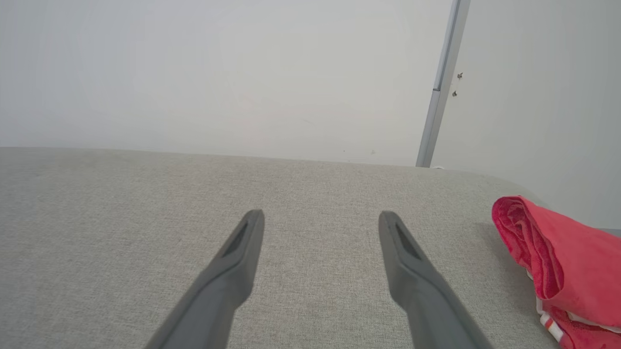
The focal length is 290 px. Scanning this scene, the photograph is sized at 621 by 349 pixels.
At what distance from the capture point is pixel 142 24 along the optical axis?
0.53 m

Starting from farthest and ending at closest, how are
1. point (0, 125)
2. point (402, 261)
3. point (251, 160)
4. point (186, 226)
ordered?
point (0, 125) > point (251, 160) > point (186, 226) > point (402, 261)

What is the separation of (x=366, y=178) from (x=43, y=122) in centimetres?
71.7

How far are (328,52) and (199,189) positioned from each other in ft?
1.19

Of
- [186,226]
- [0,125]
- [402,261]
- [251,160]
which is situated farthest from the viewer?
[0,125]

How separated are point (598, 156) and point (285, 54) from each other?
0.81 meters

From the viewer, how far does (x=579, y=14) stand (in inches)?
21.74

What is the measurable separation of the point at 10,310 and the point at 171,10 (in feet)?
1.66

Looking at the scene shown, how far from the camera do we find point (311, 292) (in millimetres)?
241

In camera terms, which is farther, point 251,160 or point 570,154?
point 570,154

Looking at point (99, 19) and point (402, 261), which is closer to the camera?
point (402, 261)

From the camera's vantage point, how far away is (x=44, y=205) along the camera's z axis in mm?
339

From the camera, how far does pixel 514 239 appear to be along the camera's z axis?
0.27m

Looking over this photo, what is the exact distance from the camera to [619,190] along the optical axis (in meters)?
0.73

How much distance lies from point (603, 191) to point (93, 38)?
126.9 cm

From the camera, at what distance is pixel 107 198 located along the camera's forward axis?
0.35 metres

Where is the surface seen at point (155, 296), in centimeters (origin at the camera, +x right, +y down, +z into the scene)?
(-12.5, 9.9, 23.4)

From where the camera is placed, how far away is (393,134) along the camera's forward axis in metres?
0.63

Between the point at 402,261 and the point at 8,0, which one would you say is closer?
the point at 402,261

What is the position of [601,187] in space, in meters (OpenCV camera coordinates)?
(0.782, 0.036, 0.731)

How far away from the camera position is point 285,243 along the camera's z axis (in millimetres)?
285

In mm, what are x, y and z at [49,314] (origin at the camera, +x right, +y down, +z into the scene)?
(-203, 109, 220)

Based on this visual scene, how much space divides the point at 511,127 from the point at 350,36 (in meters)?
0.45
